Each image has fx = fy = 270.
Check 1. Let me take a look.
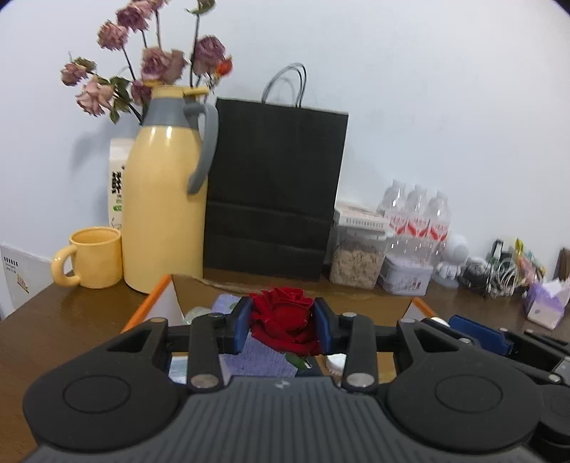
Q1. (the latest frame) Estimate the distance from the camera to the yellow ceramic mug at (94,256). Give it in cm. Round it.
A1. 33 centimetres, roughly.

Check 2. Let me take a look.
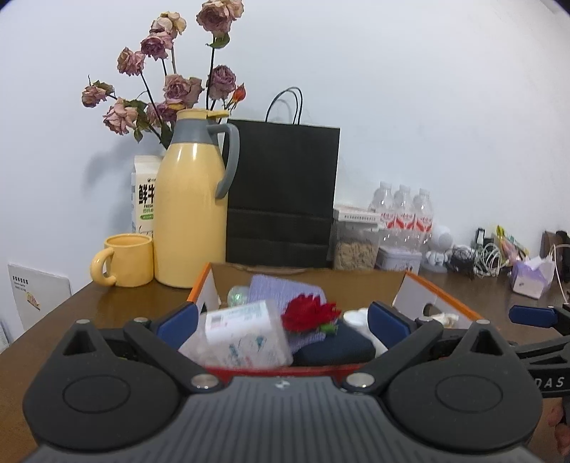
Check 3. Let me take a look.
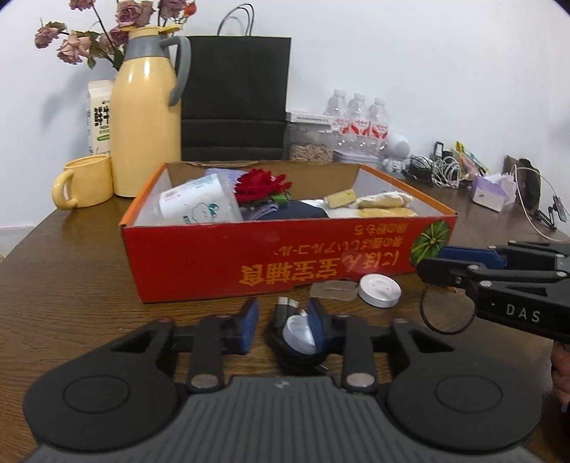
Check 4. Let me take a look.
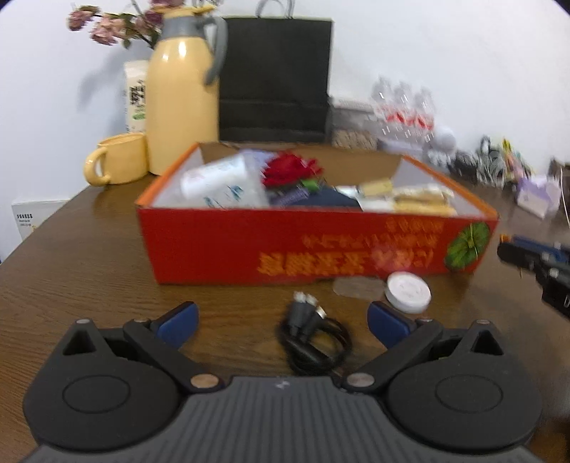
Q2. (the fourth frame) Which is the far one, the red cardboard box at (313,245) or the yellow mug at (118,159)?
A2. I'd go with the yellow mug.

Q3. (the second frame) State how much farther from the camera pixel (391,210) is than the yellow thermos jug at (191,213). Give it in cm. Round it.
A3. My estimate is 25 centimetres.

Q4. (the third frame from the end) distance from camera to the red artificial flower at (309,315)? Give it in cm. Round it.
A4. It's roughly 24 centimetres from the lens.

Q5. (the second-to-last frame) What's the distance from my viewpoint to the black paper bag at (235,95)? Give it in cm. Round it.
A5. Roughly 51 centimetres.

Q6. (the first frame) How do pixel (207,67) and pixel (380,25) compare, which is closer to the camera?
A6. Should be pixel (207,67).

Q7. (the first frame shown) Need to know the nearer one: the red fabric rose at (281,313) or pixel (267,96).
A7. The red fabric rose at (281,313) sits closer.

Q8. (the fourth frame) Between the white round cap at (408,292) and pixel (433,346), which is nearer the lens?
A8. It looks like pixel (433,346) is nearer.

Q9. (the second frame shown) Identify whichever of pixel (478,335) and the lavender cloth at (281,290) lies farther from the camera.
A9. Probably the lavender cloth at (281,290).

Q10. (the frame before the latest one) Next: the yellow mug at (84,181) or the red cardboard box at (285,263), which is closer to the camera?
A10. The red cardboard box is nearer.

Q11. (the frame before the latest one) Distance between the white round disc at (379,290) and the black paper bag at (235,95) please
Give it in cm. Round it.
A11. roughly 49 centimetres

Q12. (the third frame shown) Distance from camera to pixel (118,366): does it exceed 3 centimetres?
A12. Yep

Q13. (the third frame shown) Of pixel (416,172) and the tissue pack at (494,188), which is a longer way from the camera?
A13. It would be pixel (416,172).

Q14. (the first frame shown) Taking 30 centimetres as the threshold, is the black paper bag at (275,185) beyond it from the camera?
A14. Yep

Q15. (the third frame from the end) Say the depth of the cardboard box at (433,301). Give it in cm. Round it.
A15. The cardboard box at (433,301) sits about 33 centimetres away.

